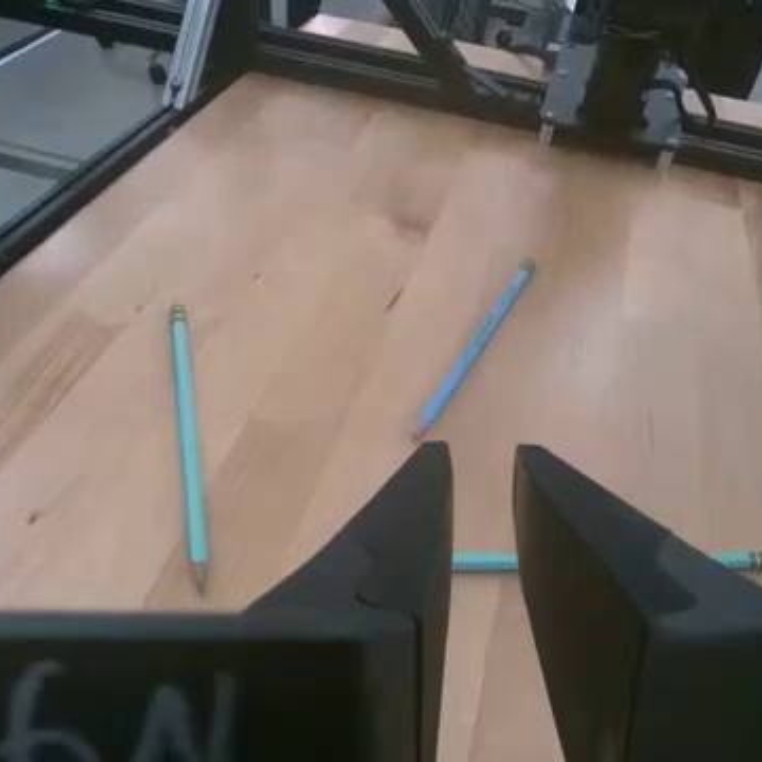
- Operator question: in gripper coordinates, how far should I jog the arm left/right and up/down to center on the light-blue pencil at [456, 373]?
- 0.4in to the right; 3.2in down
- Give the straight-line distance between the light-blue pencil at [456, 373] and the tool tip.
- 11.1in
